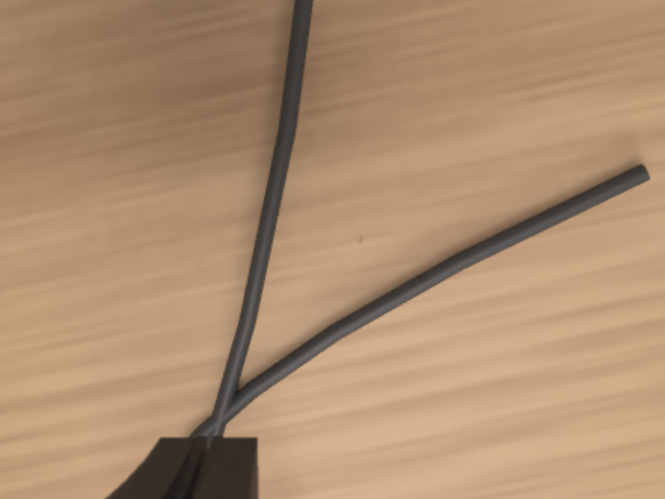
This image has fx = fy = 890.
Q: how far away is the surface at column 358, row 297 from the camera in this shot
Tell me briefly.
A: Roughly 250 millimetres from the viewpoint.
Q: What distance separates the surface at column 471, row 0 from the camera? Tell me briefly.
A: 237 millimetres from the camera.
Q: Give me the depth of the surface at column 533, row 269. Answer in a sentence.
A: I'd estimate 248 millimetres.
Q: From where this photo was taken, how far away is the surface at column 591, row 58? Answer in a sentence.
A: I'd say 239 millimetres.
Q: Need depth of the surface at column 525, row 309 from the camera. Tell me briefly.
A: Maybe 250 millimetres.
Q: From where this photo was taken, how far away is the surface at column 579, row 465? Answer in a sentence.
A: That's 258 millimetres.
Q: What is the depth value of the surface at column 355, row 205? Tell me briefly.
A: Approximately 246 millimetres.
